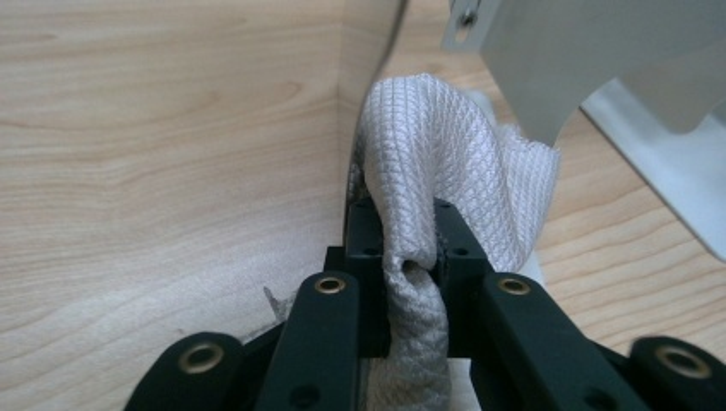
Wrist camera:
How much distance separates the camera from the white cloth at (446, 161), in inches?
Approximately 4.4 in
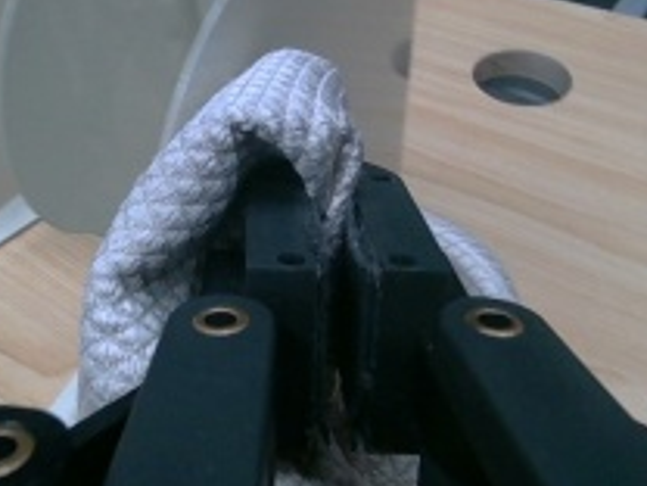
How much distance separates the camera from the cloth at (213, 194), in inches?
Approximately 3.6 in
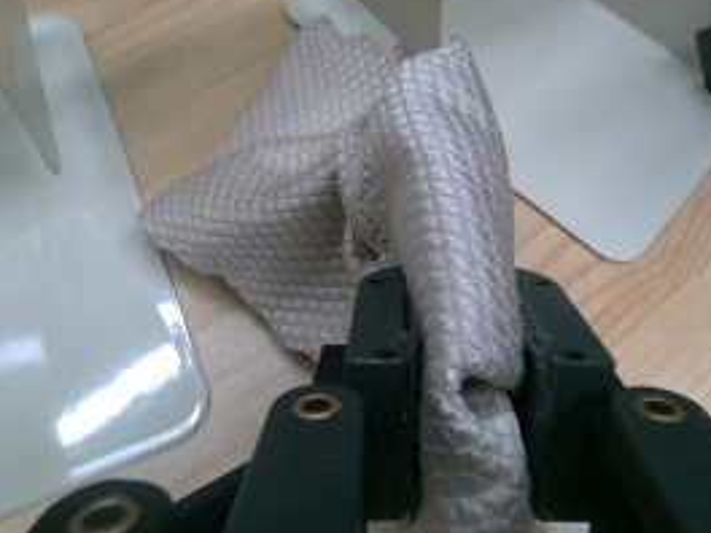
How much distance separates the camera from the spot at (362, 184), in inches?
Approximately 4.0 in
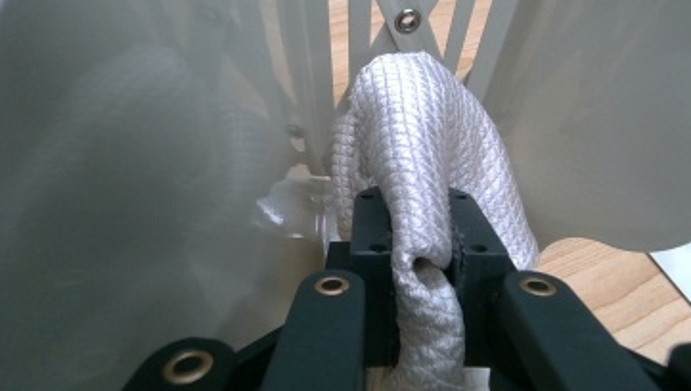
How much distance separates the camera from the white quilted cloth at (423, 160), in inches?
Approximately 3.5 in
